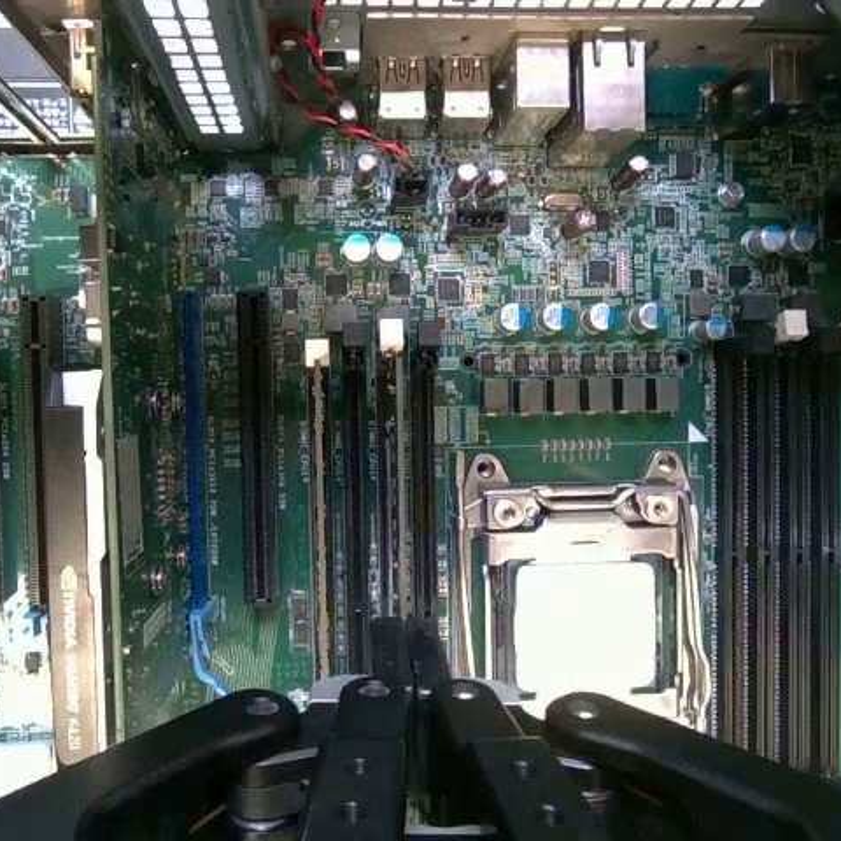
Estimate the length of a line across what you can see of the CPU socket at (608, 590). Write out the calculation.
True size ≈ 6.6 cm
Edges: (486, 593), (698, 589)
Size in the image = √((698 − 486)² + (593 − 589)²) = 212 px
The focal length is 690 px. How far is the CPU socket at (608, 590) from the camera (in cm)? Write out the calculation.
Distance = focal length × true size ÷ size in the image = 690 × 6.6 ÷ 212 = 21.5 cm
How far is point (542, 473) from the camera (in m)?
0.21
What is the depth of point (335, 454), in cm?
20.3
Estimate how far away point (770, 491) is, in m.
0.21
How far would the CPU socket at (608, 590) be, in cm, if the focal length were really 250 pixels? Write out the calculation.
Distance = focal length × true size ÷ size in the image = 250 × 6.6 ÷ 212 = 7.8 cm
